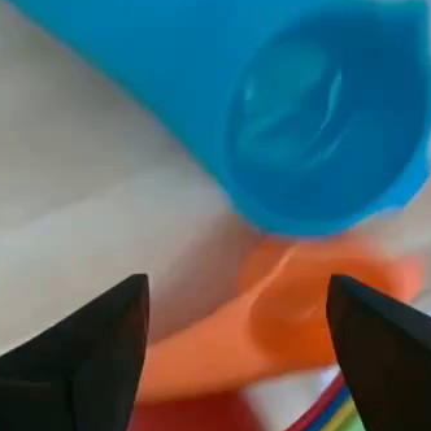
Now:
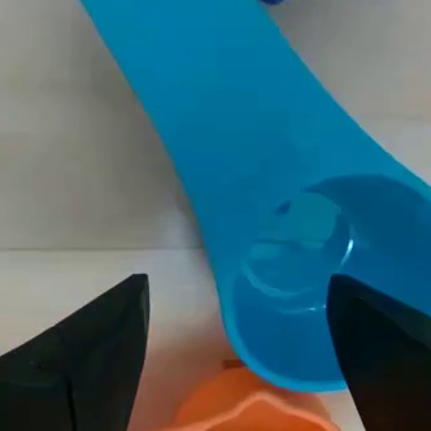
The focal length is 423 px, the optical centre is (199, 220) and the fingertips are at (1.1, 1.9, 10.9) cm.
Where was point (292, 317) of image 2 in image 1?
[304, 173]
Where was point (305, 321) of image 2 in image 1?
[317, 172]
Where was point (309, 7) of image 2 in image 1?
out of view
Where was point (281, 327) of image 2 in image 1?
[294, 188]
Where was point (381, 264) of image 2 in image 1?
[368, 108]
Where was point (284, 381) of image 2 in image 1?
[308, 231]
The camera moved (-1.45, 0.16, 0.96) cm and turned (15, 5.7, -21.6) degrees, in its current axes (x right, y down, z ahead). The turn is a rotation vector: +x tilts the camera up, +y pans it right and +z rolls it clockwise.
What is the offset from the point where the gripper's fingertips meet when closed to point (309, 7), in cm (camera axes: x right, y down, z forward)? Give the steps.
Match in image 1: out of view, so can't triangulate
Depth ≈ 12.0 cm
Right of the camera = (x − centre x) × depth ÷ focal length = (309 − 199) × 12.0 ÷ 423 = 3.1 cm
Down from the camera = (y − centre y) × depth ÷ focal length = (7 − 220) × 12.0 ÷ 423 = -6.0 cm
Offset = (right, down, depth) − fingertips = (3.1, -6.0, 12.0) − (1.1, 1.9, 10.9) = (2.0, -7.9, 1.1) cm
Would closing now pinch that exact spot? no
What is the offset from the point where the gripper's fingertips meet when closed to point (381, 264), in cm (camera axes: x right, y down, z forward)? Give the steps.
Match in image 1: (368, 108)
Lens distortion: small
Without the rotation = (368, 108) rotated by (-15, -5.7, 21.6) degrees = (327, 279)
Parallax in x = 327 − 381 = -54 px
Pixels from centre = 327 − 199 = 128 px
Depth = (focal length × move right − pixels from centre × move ahead) ÷ parallax = (423 × (-1.45) − 128 × 0.96) ÷ (-54) = (-613.35 − 122.88) ÷ (-54) = -736.23 ÷ (-54) = 13.6 cm
Right of the camera = (x − centre x) × depth ÷ focal length = (381 − 199) × 13.6 ÷ 423 = 5.9 cm
Down from the camera = (y − centre y) × depth ÷ focal length = (264 − 220) × 13.6 ÷ 423 = 1.4 cm
Offset = (right, down, depth) − fingertips = (5.9, 1.4, 13.6) − (1.1, 1.9, 10.9) = (4.8, -0.5, 2.7) cm
Would closing now pinch that exact spot? no
